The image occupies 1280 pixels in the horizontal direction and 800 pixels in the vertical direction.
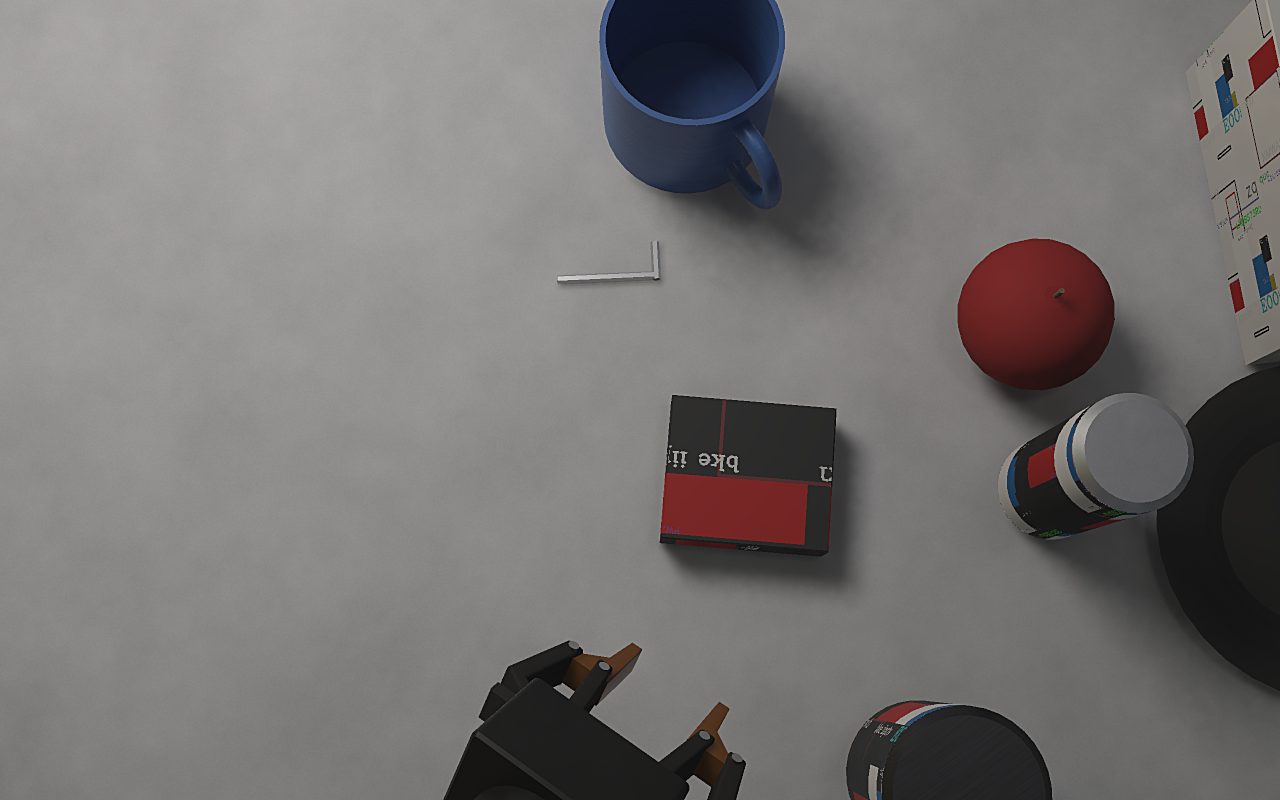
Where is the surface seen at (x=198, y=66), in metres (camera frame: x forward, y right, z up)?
(0.772, -0.247, 0.187)

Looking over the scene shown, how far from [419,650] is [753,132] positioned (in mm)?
313

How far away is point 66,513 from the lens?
72.4cm

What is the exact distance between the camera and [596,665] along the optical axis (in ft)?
1.795

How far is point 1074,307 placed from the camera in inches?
26.57

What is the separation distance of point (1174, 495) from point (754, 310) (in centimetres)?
24.4

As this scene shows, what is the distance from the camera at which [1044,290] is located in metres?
0.675

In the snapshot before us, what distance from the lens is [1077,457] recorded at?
599 millimetres

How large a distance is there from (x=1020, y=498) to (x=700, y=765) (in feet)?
0.799

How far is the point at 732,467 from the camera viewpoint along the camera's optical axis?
0.701m

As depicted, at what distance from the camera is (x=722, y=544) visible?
70.0cm

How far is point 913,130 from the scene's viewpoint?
76.7 centimetres

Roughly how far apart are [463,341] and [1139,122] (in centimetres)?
39.4

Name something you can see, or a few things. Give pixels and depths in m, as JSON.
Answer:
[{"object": "mug", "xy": [692, 82], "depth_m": 0.768}, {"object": "box", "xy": [748, 476], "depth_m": 0.701}]

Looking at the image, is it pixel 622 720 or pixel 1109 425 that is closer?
pixel 1109 425

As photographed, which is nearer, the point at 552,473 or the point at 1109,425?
the point at 1109,425

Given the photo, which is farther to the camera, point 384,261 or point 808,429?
point 384,261

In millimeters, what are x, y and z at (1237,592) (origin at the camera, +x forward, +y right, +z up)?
(712, 309, -99)
